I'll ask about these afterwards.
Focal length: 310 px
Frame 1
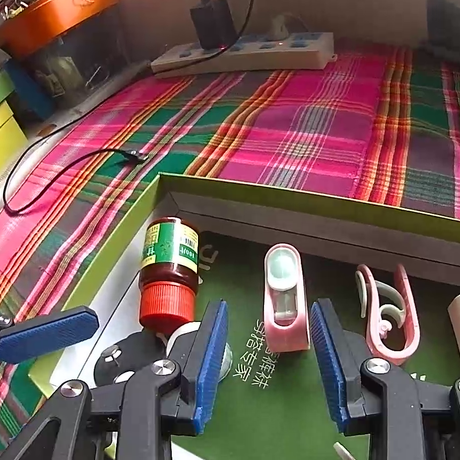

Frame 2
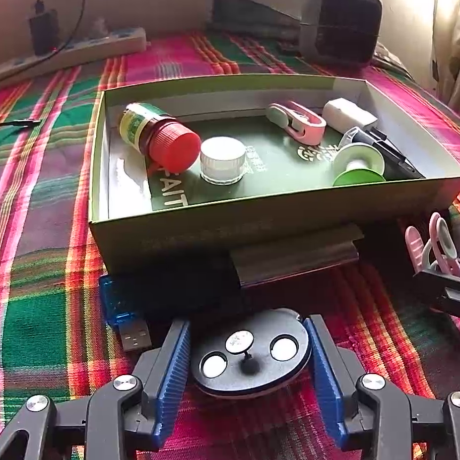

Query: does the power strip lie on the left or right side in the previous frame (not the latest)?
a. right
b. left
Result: a. right
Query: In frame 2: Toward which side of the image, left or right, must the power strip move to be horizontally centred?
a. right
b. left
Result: a. right
